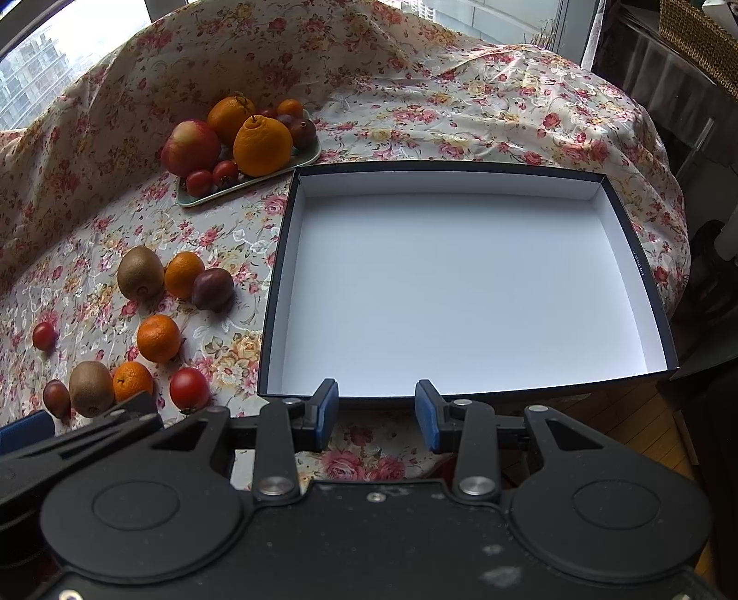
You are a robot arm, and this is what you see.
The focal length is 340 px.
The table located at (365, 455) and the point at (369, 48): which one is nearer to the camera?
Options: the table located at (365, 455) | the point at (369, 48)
the table located at (365, 455)

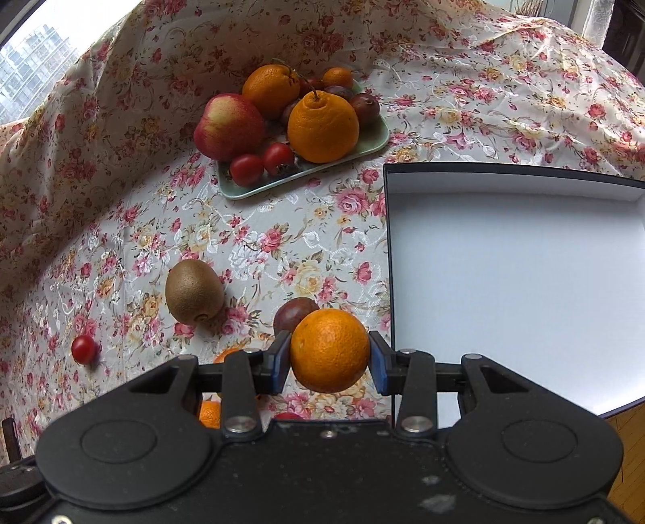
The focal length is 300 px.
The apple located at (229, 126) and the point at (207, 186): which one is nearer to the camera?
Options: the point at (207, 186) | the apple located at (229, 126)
the apple located at (229, 126)

